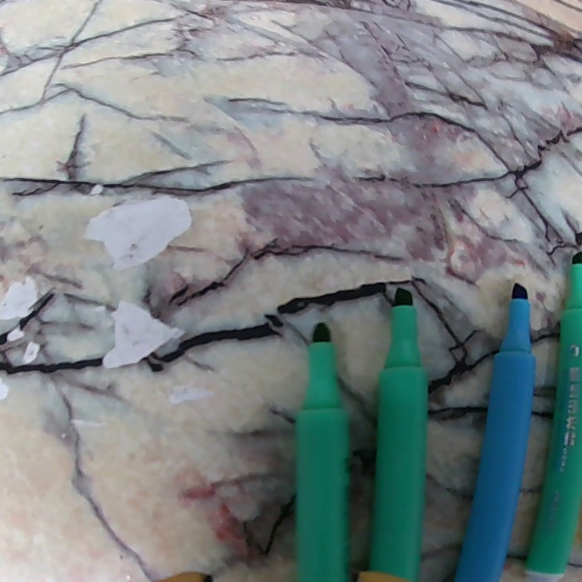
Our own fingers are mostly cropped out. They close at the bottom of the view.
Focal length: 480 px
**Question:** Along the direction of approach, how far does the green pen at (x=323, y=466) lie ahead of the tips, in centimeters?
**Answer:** 3.5 centimeters from the fingertips.

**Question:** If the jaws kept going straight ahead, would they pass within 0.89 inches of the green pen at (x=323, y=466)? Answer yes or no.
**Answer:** yes

